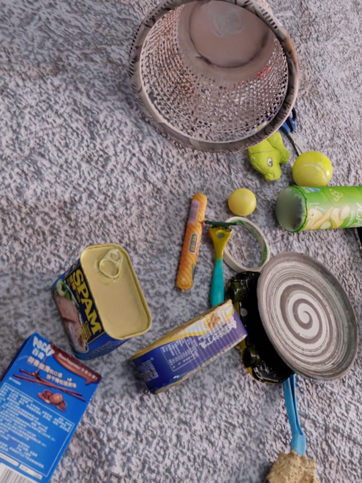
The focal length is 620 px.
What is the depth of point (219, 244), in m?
0.79
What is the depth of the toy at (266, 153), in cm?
97.6
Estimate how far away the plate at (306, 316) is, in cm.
80.0
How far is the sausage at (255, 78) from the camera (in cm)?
104.9
